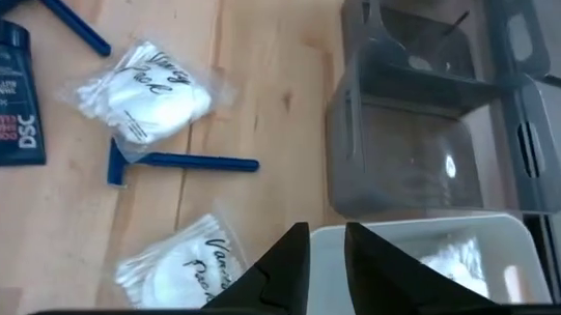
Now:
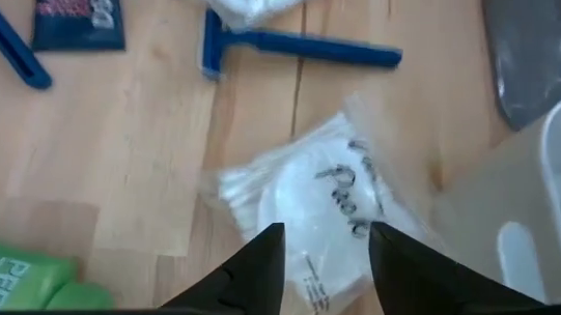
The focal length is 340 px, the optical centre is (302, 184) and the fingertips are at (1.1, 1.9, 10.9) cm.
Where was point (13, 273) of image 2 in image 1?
out of view
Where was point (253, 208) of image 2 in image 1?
[139, 288]
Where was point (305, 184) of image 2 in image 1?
[176, 270]
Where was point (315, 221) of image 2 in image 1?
[183, 296]
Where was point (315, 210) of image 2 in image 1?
[183, 289]
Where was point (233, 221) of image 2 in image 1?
[125, 297]
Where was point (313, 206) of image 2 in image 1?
[182, 284]
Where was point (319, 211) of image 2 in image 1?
[186, 289]
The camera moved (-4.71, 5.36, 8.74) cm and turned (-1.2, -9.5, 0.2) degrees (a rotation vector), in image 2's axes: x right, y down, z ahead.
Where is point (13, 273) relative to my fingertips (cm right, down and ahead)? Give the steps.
In image 1: out of view, so can't triangulate
Depth by eye ≈ 12.6 cm
Right of the camera ≈ -10.9 cm
Down from the camera ≈ 3.4 cm
From the fingertips = (right, down, depth) - fingertips = (-10.9, 3.4, 12.6) - (1.1, 1.9, 10.9) = (-12.0, 1.5, 1.7) cm
If I closed now, would that point be between the fingertips? no
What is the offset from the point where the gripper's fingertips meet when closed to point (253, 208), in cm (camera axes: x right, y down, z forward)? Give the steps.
In image 1: (139, 288)
Lens distortion: small
With the camera's turn undone = (139, 288) rotated by (1.2, 9.5, -0.2) degrees = (205, 275)
Disparity in y = 275 - 208 = 67 px
Pixels from centre = 275 - 184 = 91 px
Depth = (focal length * move down - pixels from centre * move ahead) / disparity = (340 * 5.36 - 91 * 8.74) / 67 = (1822.4 - 795.34) / 67 = 1027.06 / 67 = 15.3 cm
Right of the camera = (x - centre x) * depth / focal length = (253 - 302) * 15.3 / 340 = -2.2 cm
Down from the camera = (y - centre y) * depth / focal length = (208 - 184) * 15.3 / 340 = 1.1 cm
From the fingertips = (right, down, depth) - fingertips = (-2.2, 1.1, 15.3) - (1.1, 1.9, 10.9) = (-3.3, -0.8, 4.4) cm
If I closed now, would that point be between the fingertips? no
